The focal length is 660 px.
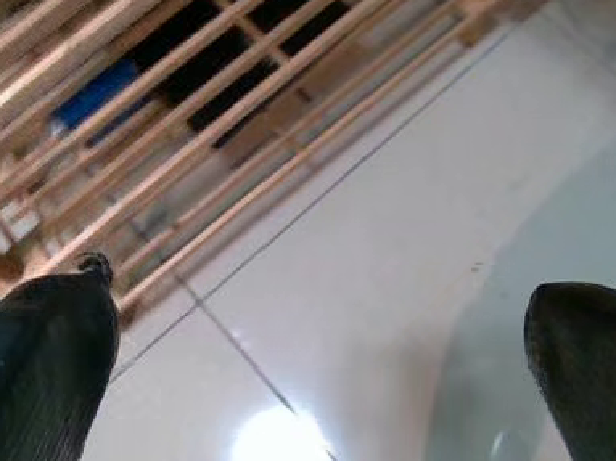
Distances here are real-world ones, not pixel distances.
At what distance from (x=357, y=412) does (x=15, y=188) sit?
423mm

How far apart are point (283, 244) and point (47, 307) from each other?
69.1 centimetres

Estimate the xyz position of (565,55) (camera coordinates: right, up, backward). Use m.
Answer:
(0.315, 0.215, -0.821)

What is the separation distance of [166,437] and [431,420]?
0.29 metres

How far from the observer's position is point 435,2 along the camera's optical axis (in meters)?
0.82

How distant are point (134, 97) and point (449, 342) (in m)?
0.43

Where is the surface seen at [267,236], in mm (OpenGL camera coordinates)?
(-48, -8, -771)

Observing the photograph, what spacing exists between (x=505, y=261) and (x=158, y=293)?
0.40 meters

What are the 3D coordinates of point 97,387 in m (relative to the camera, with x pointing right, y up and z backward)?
(-0.030, -0.022, -0.090)

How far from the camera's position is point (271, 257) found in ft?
2.51

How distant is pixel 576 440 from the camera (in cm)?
9.1

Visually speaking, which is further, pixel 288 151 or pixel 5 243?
pixel 288 151

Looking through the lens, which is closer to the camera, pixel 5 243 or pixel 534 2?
pixel 5 243

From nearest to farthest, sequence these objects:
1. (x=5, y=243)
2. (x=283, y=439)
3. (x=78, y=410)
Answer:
1. (x=78, y=410)
2. (x=5, y=243)
3. (x=283, y=439)

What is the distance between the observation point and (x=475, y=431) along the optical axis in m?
0.71

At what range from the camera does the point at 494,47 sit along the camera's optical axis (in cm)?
81.8

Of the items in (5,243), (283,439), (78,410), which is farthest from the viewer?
(283,439)

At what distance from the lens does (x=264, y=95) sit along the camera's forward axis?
22.49 inches

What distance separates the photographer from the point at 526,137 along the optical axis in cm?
79.1

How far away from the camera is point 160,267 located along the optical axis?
744 mm

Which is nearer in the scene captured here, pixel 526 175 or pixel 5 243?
pixel 5 243

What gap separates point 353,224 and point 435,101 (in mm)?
182

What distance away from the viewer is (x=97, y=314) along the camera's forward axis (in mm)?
88
